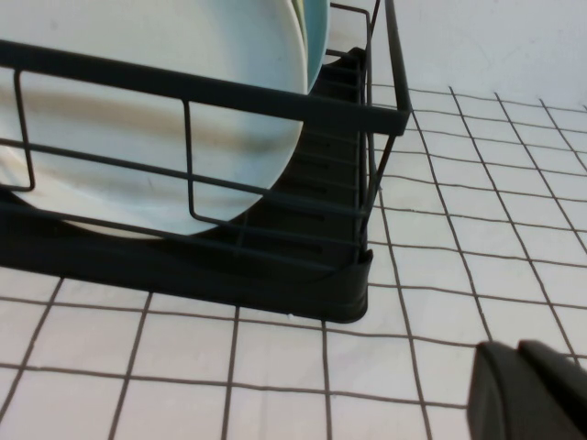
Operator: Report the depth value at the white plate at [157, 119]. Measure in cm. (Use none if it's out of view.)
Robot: 30.8 cm
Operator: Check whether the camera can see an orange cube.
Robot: No
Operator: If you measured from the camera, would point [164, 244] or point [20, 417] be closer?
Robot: Point [20, 417]
